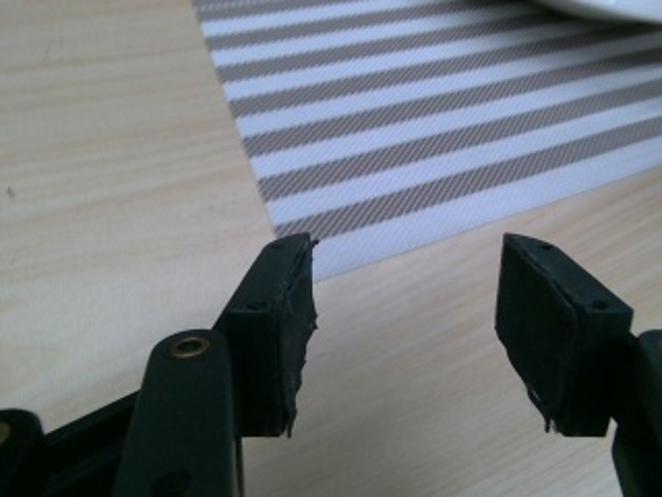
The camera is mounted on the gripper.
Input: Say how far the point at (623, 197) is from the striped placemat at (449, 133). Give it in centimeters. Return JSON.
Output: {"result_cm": 8.0}
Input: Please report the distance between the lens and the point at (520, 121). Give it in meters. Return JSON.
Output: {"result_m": 0.203}
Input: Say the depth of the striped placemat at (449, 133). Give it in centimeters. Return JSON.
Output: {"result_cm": 19.7}
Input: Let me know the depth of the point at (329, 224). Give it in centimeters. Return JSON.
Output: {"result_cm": 17.0}
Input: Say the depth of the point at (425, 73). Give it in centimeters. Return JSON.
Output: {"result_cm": 21.6}
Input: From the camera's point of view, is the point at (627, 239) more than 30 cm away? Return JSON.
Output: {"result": false}
